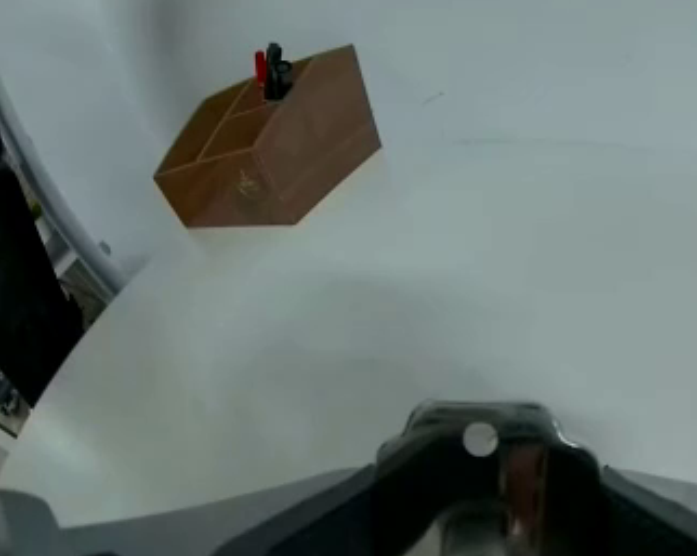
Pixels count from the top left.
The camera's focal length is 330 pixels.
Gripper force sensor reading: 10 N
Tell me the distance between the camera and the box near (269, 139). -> 270 millimeters
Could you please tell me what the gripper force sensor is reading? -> The gripper force sensor is reading 10 N.
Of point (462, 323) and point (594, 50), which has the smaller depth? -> Point (462, 323)
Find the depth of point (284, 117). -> 277 millimeters
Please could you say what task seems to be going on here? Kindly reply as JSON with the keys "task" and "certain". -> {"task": "possibly putting something into or taking something out of the brown container", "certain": false}
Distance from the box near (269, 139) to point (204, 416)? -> 204 millimeters
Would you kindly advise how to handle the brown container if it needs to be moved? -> Keep it upright and grip it firmly
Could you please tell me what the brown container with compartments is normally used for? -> Keeping small items organised
